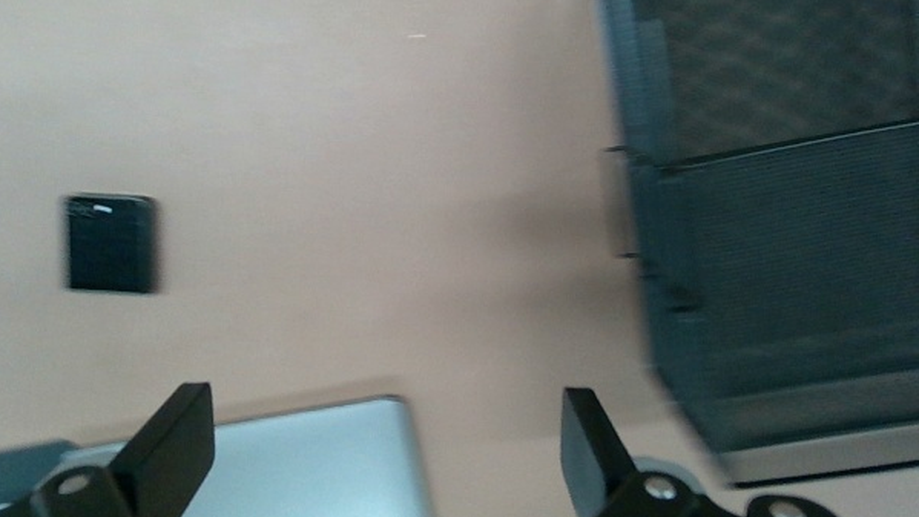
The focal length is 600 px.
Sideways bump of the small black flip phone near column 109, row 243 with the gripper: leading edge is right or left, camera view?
left
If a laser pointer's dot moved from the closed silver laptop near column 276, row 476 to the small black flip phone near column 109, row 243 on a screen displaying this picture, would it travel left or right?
left
